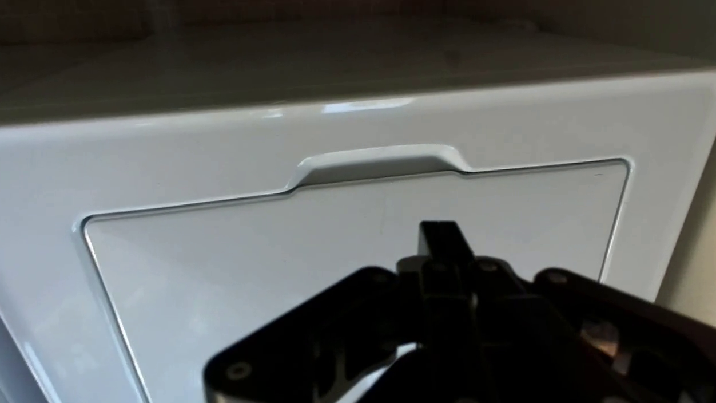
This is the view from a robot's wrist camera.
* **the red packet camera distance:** not found
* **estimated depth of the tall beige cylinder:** tall beige cylinder not visible
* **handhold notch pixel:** x=374, y=169
